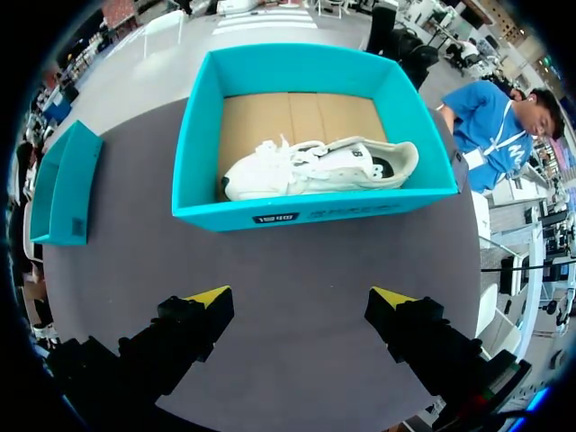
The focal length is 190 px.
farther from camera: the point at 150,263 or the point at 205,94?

point at 150,263

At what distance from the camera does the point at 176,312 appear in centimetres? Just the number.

6.3

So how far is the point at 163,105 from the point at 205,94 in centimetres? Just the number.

24.7

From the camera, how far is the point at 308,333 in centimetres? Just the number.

28.5

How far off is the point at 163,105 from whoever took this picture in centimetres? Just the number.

31.9

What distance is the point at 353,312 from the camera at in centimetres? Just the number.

30.0

